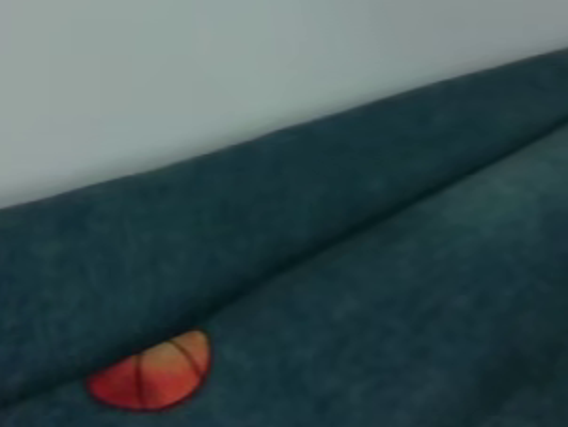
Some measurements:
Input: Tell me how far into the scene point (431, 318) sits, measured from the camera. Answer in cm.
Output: 27.4 cm
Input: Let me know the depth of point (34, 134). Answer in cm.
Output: 28.1 cm
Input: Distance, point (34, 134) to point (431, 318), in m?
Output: 0.106 m
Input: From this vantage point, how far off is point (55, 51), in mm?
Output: 292 mm
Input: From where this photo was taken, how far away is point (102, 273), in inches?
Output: 10.5 in
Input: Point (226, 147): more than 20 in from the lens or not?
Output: no
